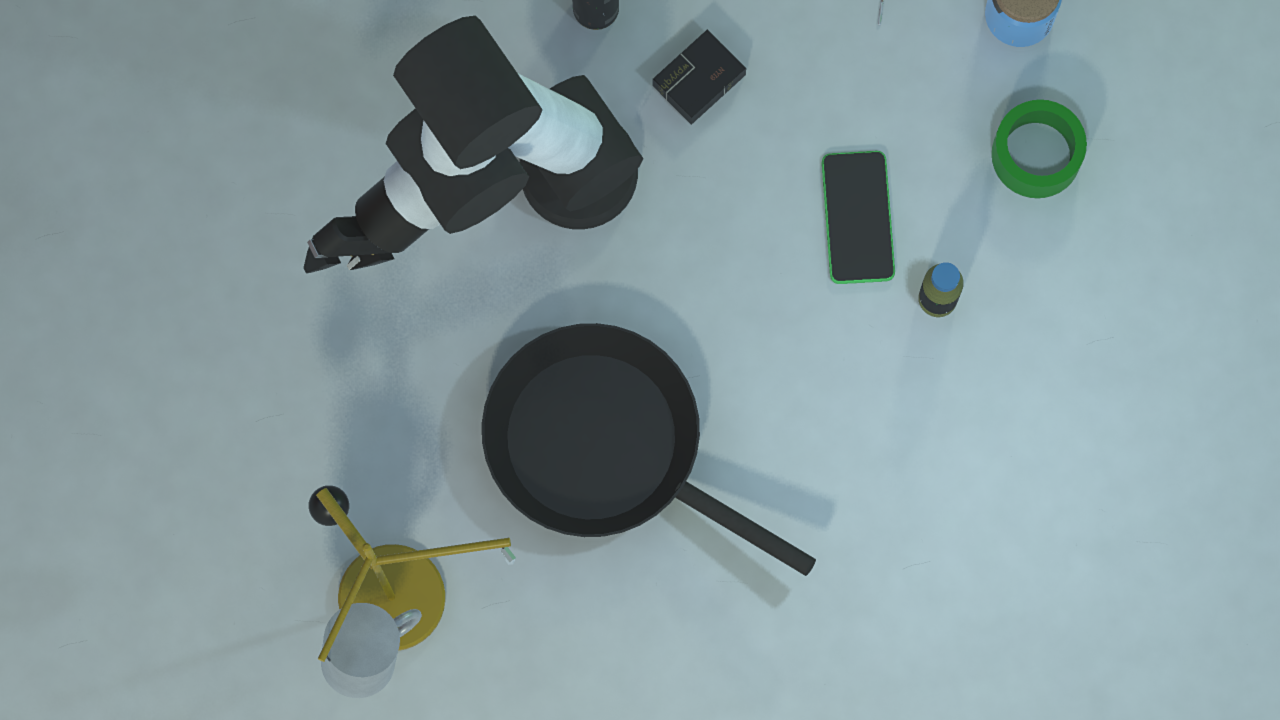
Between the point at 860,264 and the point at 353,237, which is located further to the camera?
the point at 860,264

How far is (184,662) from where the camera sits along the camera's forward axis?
141.41 inches

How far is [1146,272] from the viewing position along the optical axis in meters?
3.687

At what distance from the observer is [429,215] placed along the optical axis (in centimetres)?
333.1

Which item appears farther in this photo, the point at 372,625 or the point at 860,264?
the point at 860,264

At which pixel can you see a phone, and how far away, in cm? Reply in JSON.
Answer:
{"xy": [858, 217], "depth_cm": 369.3}

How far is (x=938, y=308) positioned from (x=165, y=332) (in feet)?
2.830

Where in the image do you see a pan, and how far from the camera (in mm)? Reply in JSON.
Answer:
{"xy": [602, 437], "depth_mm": 3642}

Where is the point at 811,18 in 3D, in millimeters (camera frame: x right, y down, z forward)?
(196, -390, 3754)

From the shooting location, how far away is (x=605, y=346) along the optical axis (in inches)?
143.74

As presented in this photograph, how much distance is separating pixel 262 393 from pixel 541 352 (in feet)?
1.034

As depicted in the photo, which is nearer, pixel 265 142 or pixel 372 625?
pixel 372 625

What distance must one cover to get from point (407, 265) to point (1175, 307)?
863 mm

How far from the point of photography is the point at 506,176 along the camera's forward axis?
3.279 metres

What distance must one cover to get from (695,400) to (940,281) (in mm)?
298

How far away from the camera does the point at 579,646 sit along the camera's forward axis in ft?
11.795

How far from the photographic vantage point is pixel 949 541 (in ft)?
11.878

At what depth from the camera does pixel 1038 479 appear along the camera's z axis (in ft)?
11.927

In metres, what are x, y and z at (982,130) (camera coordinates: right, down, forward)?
(0.388, -0.260, 3.724)
